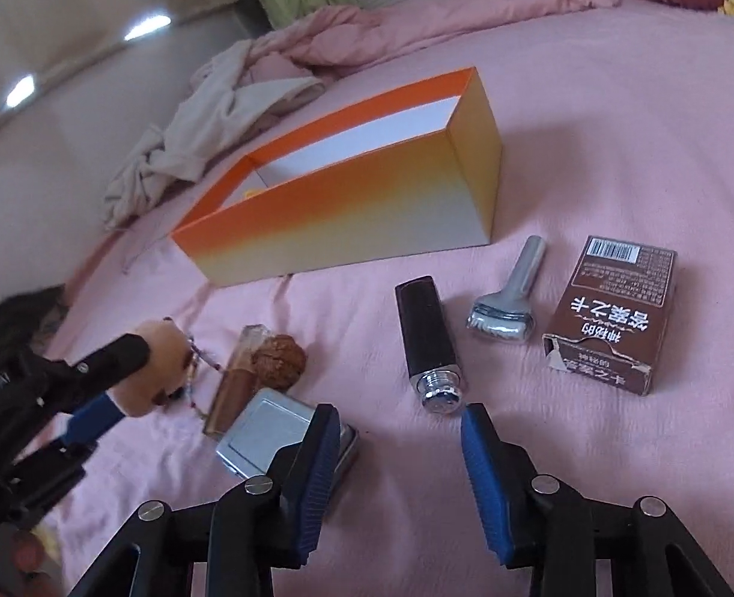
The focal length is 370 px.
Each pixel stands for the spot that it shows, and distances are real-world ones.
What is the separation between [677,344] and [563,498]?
0.275 feet

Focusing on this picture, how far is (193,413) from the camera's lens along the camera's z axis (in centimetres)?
20.4

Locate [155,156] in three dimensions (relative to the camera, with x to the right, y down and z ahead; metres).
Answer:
(-0.600, -0.401, 0.862)

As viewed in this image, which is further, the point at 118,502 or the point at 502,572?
the point at 118,502

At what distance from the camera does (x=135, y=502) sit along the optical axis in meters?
0.165

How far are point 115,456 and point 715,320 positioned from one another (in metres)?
0.352

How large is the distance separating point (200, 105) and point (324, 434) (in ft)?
3.281

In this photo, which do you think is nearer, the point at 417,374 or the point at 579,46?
the point at 417,374

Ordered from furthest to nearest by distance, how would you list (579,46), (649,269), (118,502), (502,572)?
(579,46) → (118,502) → (649,269) → (502,572)

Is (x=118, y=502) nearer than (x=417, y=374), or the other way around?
(x=417, y=374)

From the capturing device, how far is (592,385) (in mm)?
108

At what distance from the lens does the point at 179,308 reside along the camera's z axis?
0.314 metres

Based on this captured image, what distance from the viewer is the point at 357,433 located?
13.5 centimetres

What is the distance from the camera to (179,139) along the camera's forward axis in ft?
2.672

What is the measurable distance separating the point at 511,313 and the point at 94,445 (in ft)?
0.703

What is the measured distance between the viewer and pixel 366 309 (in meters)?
0.194

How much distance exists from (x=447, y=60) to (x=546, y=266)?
0.594 meters

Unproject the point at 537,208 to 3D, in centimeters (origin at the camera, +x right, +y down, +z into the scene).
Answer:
(9.2, -5.0, 18.3)

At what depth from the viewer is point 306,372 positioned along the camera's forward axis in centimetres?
18.2

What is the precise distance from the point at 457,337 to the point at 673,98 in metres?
0.284

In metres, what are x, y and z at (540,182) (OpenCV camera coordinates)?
(0.103, -0.071, 0.197)

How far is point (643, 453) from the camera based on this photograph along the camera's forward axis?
0.271 feet

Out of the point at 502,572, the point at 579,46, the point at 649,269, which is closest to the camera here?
the point at 502,572
